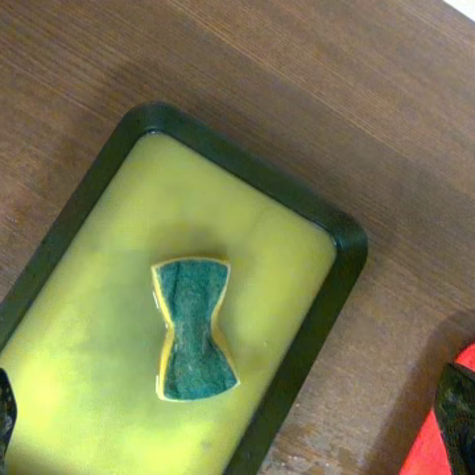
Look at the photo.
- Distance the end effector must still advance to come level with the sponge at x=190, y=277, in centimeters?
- Still 17.2 centimeters.
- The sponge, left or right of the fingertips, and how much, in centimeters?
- Best guess: 2.5 centimeters left.
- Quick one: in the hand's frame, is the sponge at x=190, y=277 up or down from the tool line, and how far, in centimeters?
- Move the gripper 7.5 centimeters down.
